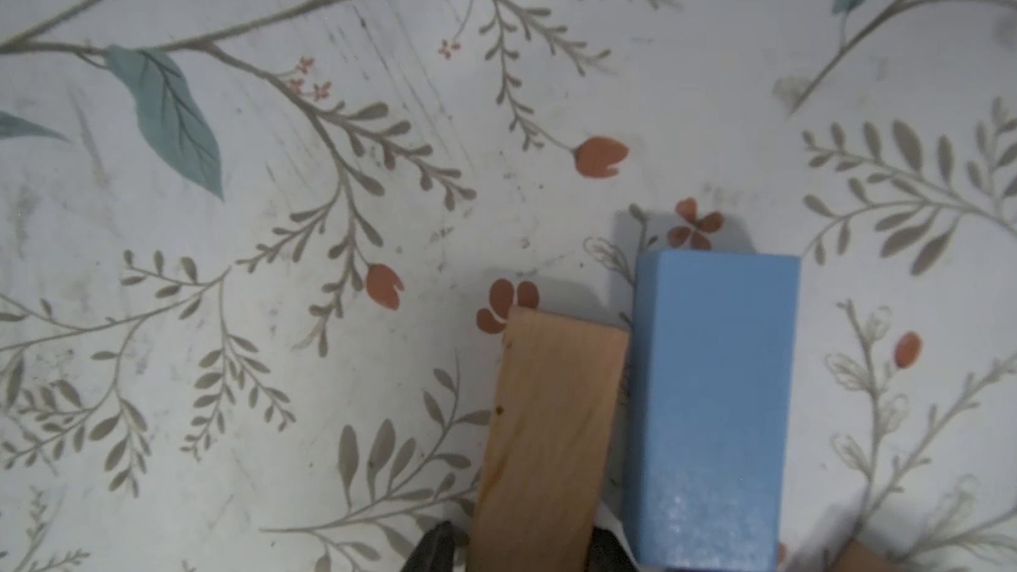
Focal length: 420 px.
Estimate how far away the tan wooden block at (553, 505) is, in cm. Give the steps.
Physical size ≈ 2.5 cm
Edges: (479, 493), (594, 513)
Size in the image = √((594 − 479)² + (513 − 493)²) = 117 px
Depth = focal length × physical size ÷ size in the image = 420 × 2.5 ÷ 117 = 9.0 cm
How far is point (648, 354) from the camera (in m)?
0.085
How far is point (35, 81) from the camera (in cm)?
9.7
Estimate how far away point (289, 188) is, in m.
0.097
